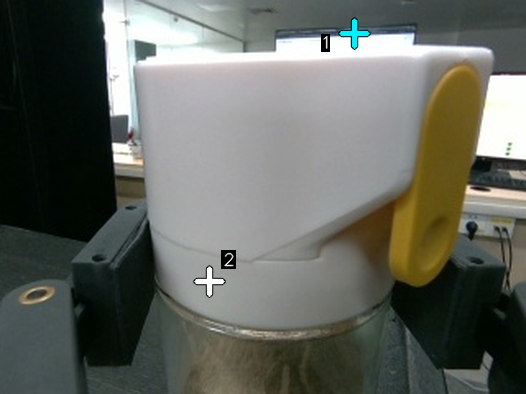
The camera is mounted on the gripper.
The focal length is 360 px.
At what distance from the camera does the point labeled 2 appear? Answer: around 0.067m
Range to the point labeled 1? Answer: around 3.500m
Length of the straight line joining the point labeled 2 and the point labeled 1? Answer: around 3.883m
